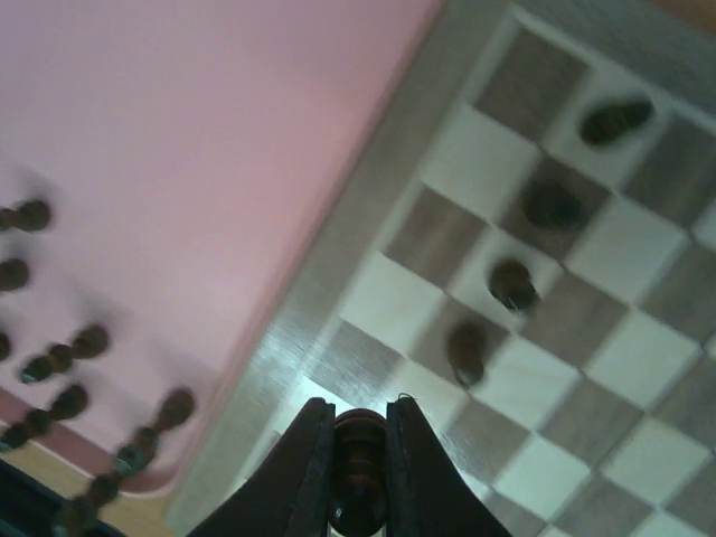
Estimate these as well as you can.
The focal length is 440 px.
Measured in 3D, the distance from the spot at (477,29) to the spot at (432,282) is 90mm.
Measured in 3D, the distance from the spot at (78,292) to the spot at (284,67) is 150mm.
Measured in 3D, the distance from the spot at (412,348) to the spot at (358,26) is 130mm.
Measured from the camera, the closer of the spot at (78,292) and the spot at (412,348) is the spot at (412,348).
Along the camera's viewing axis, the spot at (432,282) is 168mm out.
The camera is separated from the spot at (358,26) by 173mm.
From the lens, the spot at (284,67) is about 181mm away.
